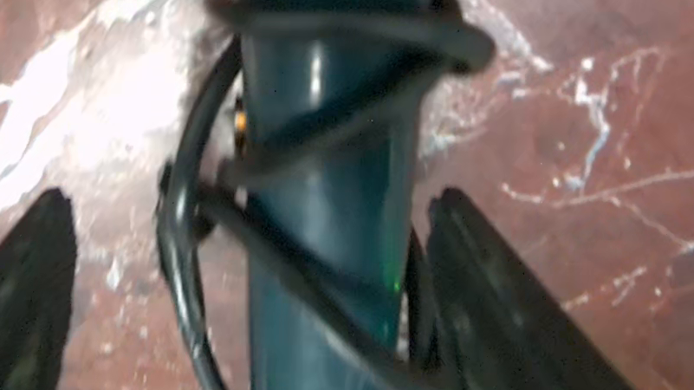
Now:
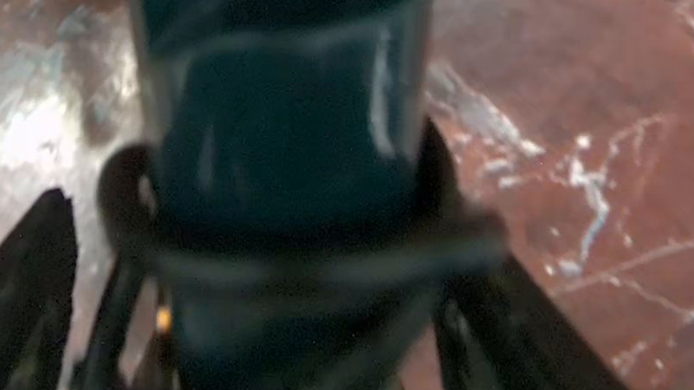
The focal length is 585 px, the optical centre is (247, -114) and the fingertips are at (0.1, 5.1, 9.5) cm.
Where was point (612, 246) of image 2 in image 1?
[612, 166]
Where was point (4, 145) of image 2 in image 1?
[120, 11]
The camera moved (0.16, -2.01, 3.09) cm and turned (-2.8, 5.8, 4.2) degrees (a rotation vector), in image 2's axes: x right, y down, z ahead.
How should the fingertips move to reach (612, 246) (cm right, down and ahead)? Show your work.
In image 1: (612, 166)
Lens distortion: small
With the camera's turn undone = (612, 166) rotated by (2.8, -5.8, -4.2) degrees = (545, 94)
Shift in y = 94 - 246 = -152 px
Pixels from centre = 94 - (-114) = 208 px
Depth = (focal length × move down - pixels from centre × move ahead) / shift = (585 × (-2.01) - 208 × 3.09) / (-152) = (-1175.85 - 642.72) / (-152) = -1818.57 / (-152) = 12.0 cm
Right of the camera ≈ 7.5 cm
Down from the camera ≈ 6.9 cm
From the fingertips = (right, down, depth) - fingertips = (7.5, 6.9, 12.0) - (0.1, 5.1, 9.5) = (7.4, 1.8, 2.5) cm
Between the fingers? no
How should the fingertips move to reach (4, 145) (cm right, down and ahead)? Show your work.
In image 1: (120, 11)
Lens distortion: small
With the camera's turn undone = (120, 11) rotated by (2.8, -5.8, -4.2) degrees = (67, -4)
Shift in y = -4 - 145 = -149 px
Pixels from centre = -4 - (-114) = 110 px
Depth = (focal length × move down - pixels from centre × move ahead) / shift = (585 × (-2.01) - 110 × 3.09) / (-149) = (-1175.85 - 339.9) / (-149) = -1515.75 / (-149) = 10.2 cm
Right of the camera ≈ -4.2 cm
Down from the camera ≈ 4.2 cm
From the fingertips = (right, down, depth) - fingertips = (-4.2, 4.2, 10.2) - (0.1, 5.1, 9.5) = (-4.3, -0.9, 0.7) cm
Between the fingers? maybe
